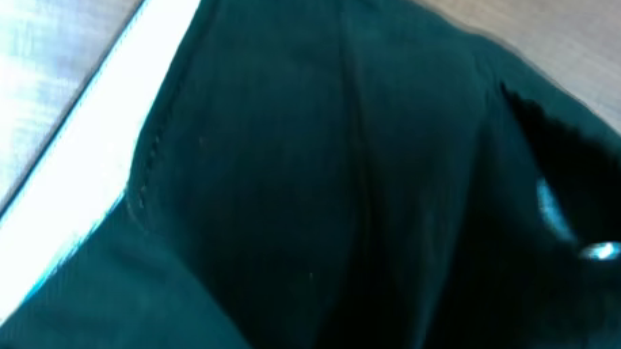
**Is the spot at (598, 116) less than 20 cm away from where the picture was taken?**
No

**how far the spot at (562, 193) from the spot at (597, 84)
I need it in centimetres. Leave out the unit.**
6.8

**Depth-wise, which is further back, the spot at (136, 154) or the spot at (562, 193)?**
spot at (562, 193)

**Could you estimate how far the spot at (597, 84) is from the camera (centimetres)? Leave out the unit.**
24.8

**Need depth of the spot at (418, 129) from the camera. I need it in centimetres. Leave out the unit.**
21.7

**What's the z-distance of the spot at (166, 160) from the camera (centimetres)? Leave out the unit.**
18.3

**how far away is the spot at (254, 156) from the camera in this shot
I need it in centimetres. Leave out the unit.**
19.7

